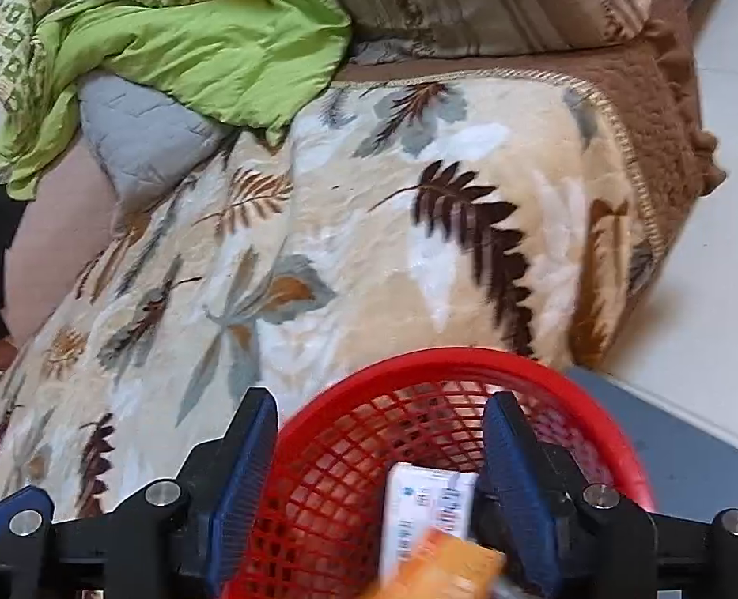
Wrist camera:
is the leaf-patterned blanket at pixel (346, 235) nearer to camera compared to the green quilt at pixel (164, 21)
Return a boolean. True
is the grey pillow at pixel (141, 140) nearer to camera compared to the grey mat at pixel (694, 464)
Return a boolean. False
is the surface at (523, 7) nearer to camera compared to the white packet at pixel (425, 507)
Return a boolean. False
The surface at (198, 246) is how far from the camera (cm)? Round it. 52
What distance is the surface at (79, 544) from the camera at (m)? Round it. 0.07
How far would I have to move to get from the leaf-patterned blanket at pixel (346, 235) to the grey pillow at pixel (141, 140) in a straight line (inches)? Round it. 20
